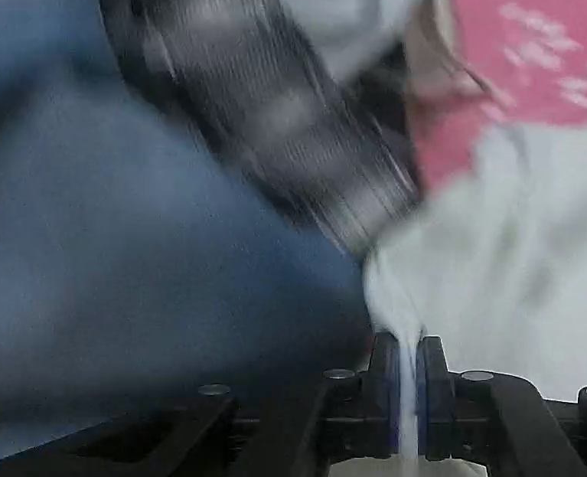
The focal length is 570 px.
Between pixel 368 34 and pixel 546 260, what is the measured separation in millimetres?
122

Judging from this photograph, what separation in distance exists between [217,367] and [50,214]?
52mm

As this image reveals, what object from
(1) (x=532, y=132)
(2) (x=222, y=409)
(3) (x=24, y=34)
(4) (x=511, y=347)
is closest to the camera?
(2) (x=222, y=409)

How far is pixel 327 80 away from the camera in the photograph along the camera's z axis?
0.15 meters

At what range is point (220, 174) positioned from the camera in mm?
134

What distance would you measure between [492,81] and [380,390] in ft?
0.77

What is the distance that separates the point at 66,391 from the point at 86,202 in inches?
1.69

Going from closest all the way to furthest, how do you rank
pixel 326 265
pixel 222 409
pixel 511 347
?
1. pixel 222 409
2. pixel 326 265
3. pixel 511 347

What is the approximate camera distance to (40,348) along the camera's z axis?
11.7cm

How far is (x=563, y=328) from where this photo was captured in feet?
0.67

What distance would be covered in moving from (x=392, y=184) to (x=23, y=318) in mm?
104

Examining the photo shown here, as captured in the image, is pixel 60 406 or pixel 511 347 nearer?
pixel 60 406

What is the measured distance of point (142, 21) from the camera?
135 mm

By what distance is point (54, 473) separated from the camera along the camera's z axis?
71 mm

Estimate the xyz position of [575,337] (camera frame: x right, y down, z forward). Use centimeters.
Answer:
(10.8, 4.0, 20.2)

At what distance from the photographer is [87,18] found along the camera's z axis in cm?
12.8

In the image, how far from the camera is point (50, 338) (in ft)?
0.39

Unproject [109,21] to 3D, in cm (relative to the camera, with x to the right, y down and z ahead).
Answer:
(-4.8, -5.3, 13.2)

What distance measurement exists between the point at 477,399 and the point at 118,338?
0.08 metres

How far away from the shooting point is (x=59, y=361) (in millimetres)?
119

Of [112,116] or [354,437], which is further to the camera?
[112,116]

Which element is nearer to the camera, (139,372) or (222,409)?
(222,409)

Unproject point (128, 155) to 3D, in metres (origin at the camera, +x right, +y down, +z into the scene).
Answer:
(-0.037, -0.018, 0.123)
